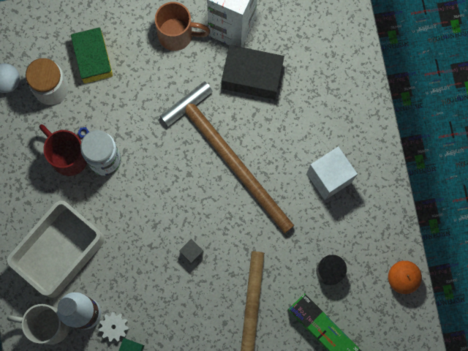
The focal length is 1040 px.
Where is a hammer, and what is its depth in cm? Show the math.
Position in the image: (224, 151)
Endpoints: (182, 98), (285, 232)
Size in pixels = √((285 − 182)² + (232 − 98)²) = 169 px
True size ≈ 32.3 cm
Distance from the camera = focal length × true size ÷ size in pixels = 1040 × 32.3 ÷ 169 = 198.8 cm
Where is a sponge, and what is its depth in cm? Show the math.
Position in the image: (91, 55)
Endpoints: (85, 31), (97, 80)
Size in pixels = √((97 − 85)² + (80 − 31)²) = 50 px
True size ≈ 9.7 cm
Distance from the camera = focal length × true size ÷ size in pixels = 1040 × 9.7 ÷ 50 = 201.8 cm
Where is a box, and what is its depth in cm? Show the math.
Position in the image: (251, 72)
Endpoints: (224, 66), (279, 77)
Size in pixels = √((279 − 224)² + (77 − 66)²) = 56 px
True size ≈ 10.5 cm
Distance from the camera = focal length × true size ÷ size in pixels = 1040 × 10.5 ÷ 56 = 195.0 cm
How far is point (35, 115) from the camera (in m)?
2.004
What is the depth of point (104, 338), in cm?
192.6
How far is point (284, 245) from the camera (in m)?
1.964
